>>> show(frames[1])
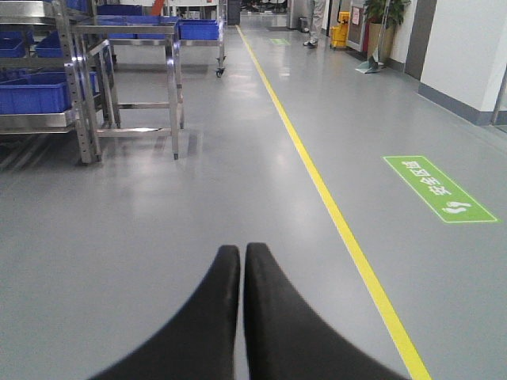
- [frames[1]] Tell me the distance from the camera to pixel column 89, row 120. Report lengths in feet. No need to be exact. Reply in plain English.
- Its depth is about 8 feet.
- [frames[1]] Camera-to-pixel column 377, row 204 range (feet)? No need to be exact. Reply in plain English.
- Somewhere near 6 feet.
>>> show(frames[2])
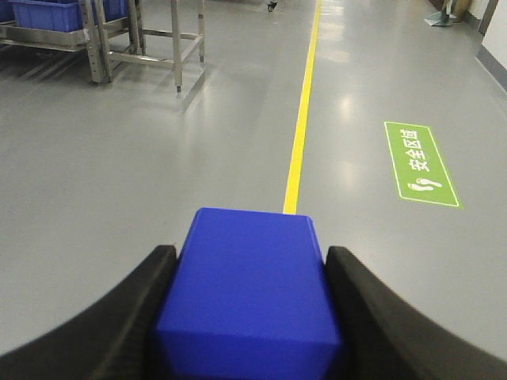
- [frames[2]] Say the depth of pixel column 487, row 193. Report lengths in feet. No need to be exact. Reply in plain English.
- Looks like 6 feet.
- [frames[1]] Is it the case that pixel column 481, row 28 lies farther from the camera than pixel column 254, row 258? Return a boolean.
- True
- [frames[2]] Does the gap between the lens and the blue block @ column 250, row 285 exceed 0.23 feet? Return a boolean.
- True
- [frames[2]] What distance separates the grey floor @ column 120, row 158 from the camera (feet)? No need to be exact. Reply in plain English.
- The camera is 6 feet from the grey floor @ column 120, row 158.
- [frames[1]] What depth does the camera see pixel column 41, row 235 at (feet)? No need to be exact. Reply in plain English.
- Its depth is about 6 feet.
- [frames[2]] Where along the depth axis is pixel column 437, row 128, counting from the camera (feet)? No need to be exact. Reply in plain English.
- I'd estimate 8 feet.
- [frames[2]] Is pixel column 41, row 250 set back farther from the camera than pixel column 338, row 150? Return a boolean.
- False
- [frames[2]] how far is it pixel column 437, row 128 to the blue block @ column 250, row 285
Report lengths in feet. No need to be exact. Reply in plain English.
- Just about 8 feet.
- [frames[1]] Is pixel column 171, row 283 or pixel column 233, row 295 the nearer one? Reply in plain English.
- It looks like pixel column 233, row 295 is nearer.
